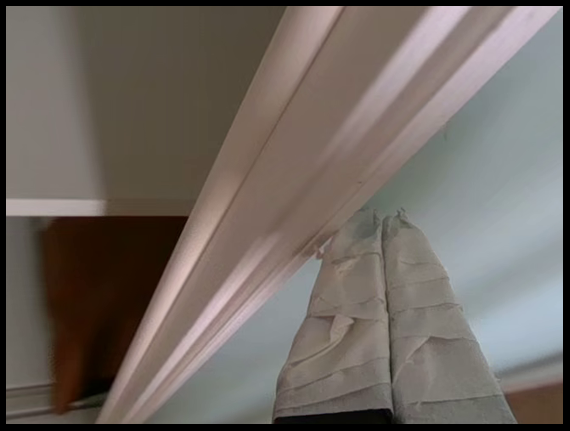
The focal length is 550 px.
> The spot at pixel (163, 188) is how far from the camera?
The spot at pixel (163, 188) sits about 0.301m away.
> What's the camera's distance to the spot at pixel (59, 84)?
It's about 0.312m away.
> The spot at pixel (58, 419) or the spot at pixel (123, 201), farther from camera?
The spot at pixel (58, 419), I'd say.
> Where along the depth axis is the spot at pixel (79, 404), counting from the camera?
Looks like 0.671m.
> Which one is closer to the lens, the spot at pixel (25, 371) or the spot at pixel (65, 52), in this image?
The spot at pixel (65, 52), it seems.
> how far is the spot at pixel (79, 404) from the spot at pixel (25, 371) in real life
They're about 0.074m apart.
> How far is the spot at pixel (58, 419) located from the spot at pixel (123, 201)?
Straight line: 0.472m.
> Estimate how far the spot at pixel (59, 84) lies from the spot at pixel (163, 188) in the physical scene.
Best guess: 0.081m.
